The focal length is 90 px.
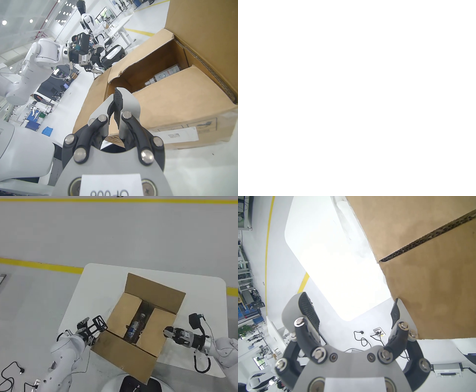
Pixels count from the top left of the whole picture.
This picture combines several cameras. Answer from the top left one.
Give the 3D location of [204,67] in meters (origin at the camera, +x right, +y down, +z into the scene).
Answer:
(0.140, -0.044, 0.126)

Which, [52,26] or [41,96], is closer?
[41,96]

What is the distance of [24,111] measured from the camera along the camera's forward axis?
3.985m

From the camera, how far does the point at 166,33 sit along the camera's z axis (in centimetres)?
23.0

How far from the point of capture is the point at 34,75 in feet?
1.195

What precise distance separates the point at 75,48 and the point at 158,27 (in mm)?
2525

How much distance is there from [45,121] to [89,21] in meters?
4.167

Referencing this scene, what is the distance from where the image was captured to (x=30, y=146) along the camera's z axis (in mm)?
328

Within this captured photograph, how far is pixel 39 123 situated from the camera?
406.4cm

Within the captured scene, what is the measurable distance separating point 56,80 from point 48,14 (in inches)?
157.39

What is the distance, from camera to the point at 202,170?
157mm

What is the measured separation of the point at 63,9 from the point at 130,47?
17.369 feet

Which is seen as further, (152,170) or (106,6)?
(106,6)

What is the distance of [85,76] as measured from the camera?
12.401ft

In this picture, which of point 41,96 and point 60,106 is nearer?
point 60,106

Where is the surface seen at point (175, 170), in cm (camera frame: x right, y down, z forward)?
(13.9, 17.1, 18.7)

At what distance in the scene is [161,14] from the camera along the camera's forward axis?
2.210 meters
